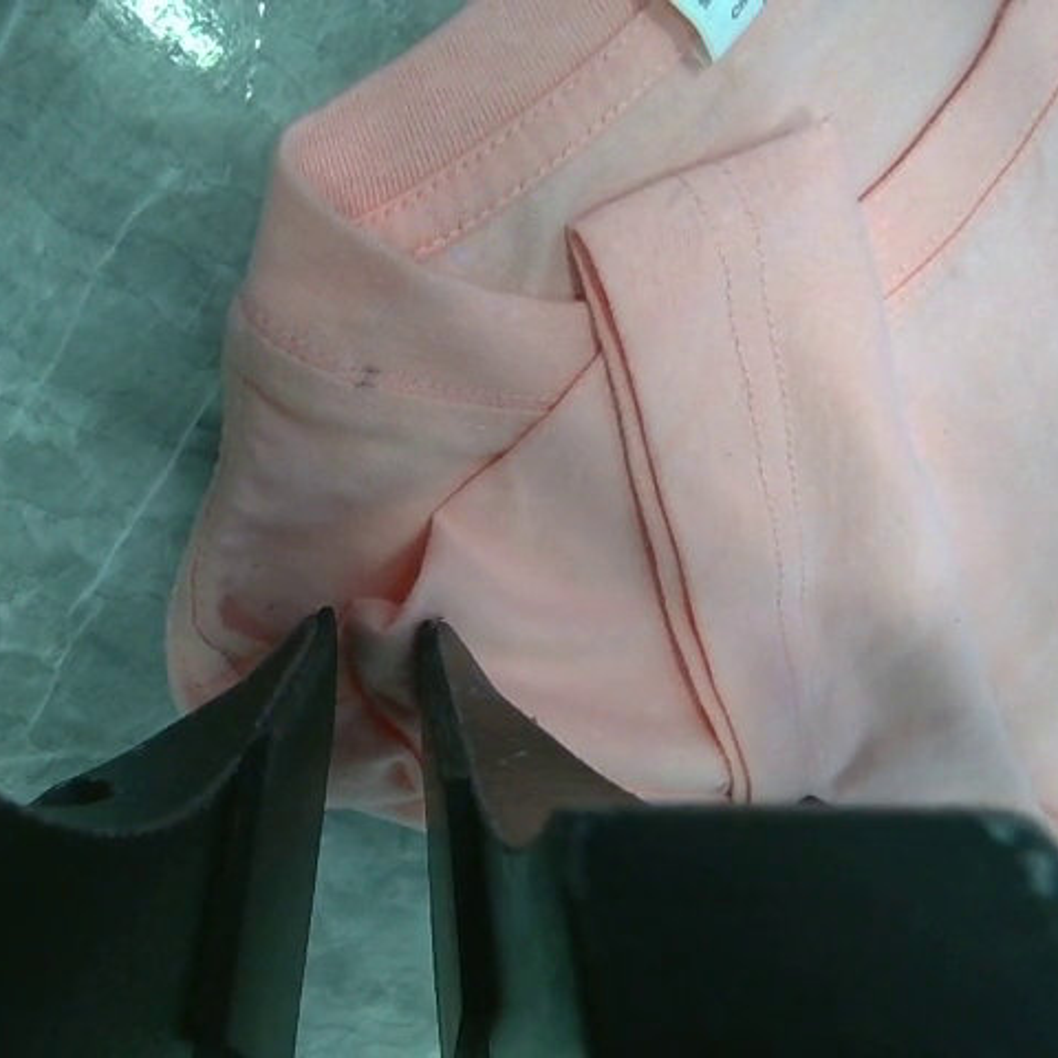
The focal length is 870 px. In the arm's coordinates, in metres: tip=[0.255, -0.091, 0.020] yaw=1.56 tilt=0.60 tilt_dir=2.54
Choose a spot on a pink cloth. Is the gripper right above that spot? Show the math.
Pink cloth: pixel (666, 373)
Where the gripper would land: (377, 637)
Offset right in the picture ≈ 0.054 m
Offset up in the picture ≈ 0.043 m
Picture right, in the arm's axes = (cos(yaw), sin(yaw)) = (cos(1.56), sin(1.56)) = (0.011, 1.000)
Picture up, in the arm's axes = (-sin(yaw), cos(yaw)) = (-1.000, 0.011)
Move = offset right * picture right + offset up * picture up = 0.054 * (0.011, 1.000) + 0.043 * (-1.000, 0.011) = (-0.042, 0.054) m
Target = tip + move = (0.255, -0.091) + (-0.042, 0.054) = (0.213, -0.037) m
Distance to move = sqrt((-0.042)^2 + 0.054^2) = 0.068 m
Lined up (within 0.02 m)? 0.068 >= 0.02, so no
